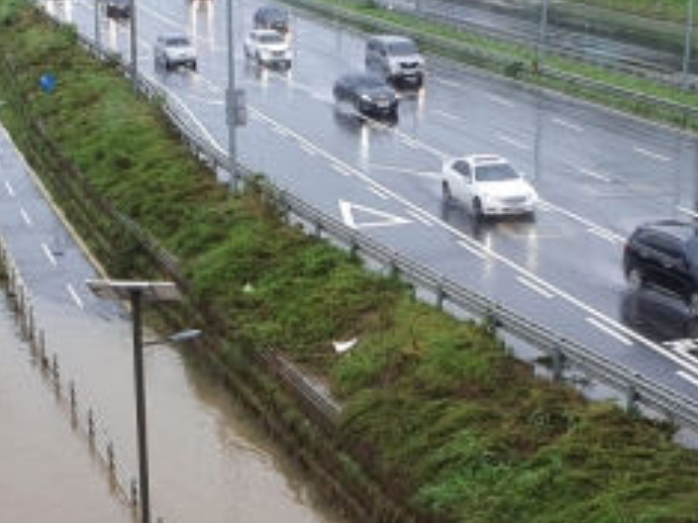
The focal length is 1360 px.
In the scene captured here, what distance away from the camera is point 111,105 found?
1937 inches

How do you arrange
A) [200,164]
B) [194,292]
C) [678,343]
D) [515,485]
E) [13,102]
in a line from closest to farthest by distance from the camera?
[515,485] < [678,343] < [194,292] < [200,164] < [13,102]

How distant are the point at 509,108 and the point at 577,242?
18287mm

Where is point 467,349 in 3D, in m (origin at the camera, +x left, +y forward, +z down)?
(-2.11, 24.52, 1.57)

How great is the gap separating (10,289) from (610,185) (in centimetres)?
1692

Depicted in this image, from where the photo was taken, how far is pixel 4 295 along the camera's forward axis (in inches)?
1419

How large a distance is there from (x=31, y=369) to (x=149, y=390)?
317cm

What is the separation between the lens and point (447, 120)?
48.9 m

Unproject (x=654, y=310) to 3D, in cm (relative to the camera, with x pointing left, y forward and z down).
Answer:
(-619, 2810, 101)

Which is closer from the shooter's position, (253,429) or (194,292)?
(253,429)

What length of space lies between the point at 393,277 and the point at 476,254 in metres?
4.24

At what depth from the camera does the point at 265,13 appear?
69.4m

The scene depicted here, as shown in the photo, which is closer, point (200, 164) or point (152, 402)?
point (152, 402)

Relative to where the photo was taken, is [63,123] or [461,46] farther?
[461,46]

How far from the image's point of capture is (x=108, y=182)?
42149 millimetres

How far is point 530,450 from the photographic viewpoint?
70.0 ft

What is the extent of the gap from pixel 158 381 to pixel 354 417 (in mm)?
7663

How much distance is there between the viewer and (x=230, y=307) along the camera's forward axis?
1218 inches

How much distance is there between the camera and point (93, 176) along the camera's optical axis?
142ft

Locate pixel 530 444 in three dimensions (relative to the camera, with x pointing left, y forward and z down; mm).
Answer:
(-2821, 21475, 2867)

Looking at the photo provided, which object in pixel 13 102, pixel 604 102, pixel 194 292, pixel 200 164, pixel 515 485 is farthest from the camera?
pixel 13 102

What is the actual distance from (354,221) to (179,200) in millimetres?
5263

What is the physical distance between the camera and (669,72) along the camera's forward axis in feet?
183
